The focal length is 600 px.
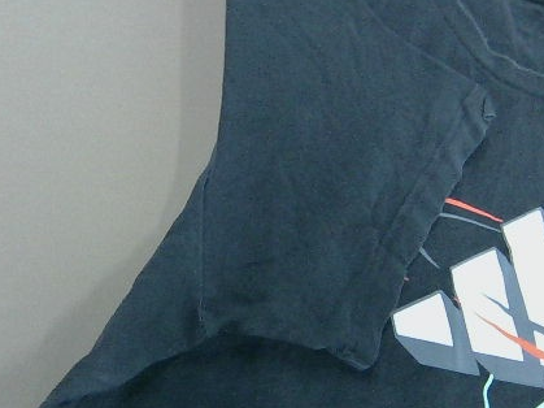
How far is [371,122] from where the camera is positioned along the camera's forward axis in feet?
1.191

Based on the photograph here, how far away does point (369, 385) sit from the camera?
32.7cm

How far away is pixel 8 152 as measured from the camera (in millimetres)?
291

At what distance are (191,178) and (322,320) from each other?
0.102m

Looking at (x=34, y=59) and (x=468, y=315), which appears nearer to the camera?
(x=34, y=59)

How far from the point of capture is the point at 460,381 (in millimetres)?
348

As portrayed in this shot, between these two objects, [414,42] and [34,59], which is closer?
[34,59]

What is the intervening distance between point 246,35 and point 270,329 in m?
0.166

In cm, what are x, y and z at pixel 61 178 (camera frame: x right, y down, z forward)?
(-10.6, -1.3, 29.9)

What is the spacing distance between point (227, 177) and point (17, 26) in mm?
133

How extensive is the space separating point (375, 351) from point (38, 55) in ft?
0.775

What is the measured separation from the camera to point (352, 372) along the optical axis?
32.5cm

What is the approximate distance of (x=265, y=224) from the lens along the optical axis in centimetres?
31.7

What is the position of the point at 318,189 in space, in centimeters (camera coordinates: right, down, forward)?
(2.6, -0.8, 33.7)

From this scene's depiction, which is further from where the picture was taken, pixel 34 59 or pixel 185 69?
pixel 185 69

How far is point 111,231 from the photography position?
0.992 ft

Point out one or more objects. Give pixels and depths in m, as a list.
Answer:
- folded sleeve [368,190]: 0.351 m

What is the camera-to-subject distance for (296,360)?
0.315 m
